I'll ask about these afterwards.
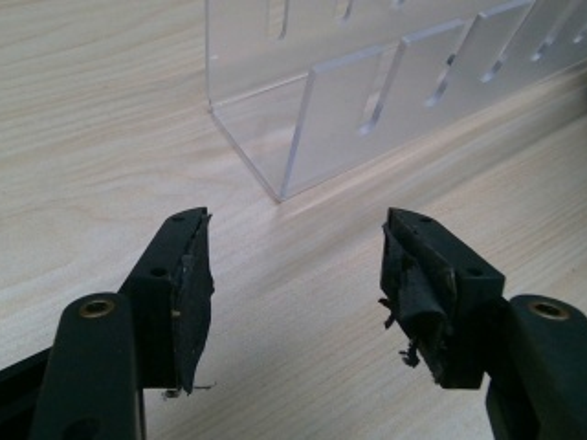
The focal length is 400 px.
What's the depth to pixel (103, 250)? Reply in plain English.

Maybe 5.8 in.

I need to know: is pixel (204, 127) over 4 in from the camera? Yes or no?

yes

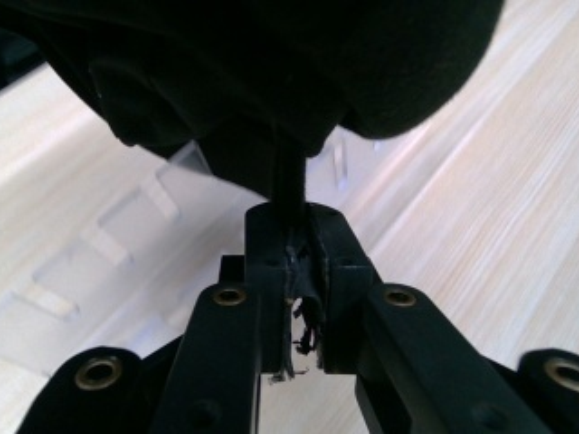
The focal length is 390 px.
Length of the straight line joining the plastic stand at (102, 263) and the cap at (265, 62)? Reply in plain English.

About 6.8 in, straight-line.

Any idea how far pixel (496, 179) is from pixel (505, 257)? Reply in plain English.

About 2.3 in apart.

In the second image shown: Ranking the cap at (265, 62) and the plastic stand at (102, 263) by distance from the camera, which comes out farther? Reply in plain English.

That's the plastic stand.

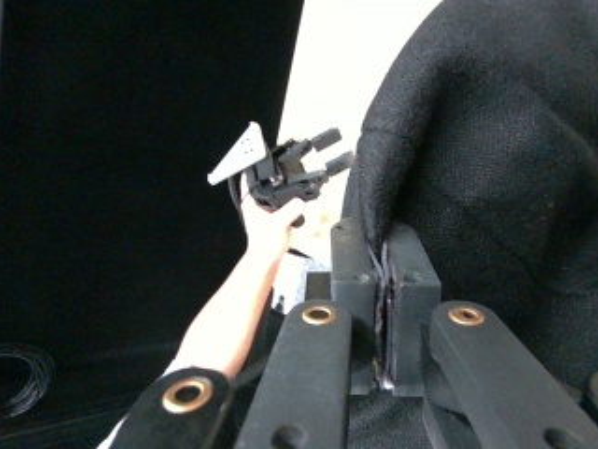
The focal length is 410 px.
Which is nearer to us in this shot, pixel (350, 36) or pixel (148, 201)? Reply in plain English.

Pixel (350, 36) is the nearer one.

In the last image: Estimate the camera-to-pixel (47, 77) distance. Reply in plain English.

That's 43.5 in.

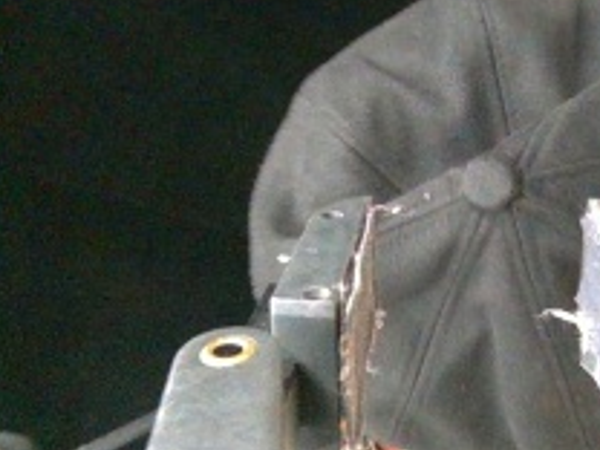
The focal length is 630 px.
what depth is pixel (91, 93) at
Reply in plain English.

Maybe 46.6 in.

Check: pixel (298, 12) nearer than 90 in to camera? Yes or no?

yes

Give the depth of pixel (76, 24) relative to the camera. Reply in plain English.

The camera is 44.8 in from pixel (76, 24).

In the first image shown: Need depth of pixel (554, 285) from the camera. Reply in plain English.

Maybe 6.9 in.

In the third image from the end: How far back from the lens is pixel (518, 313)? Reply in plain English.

Depth: 8.5 in.

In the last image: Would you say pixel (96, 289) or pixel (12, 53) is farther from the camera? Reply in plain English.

Pixel (96, 289) sits farther back.

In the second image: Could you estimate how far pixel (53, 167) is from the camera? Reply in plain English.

Depth: 12.4 in.

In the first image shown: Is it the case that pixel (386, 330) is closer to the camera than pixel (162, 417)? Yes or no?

no

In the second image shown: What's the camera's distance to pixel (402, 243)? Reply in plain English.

9.7 in.

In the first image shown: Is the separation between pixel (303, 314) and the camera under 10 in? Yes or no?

yes

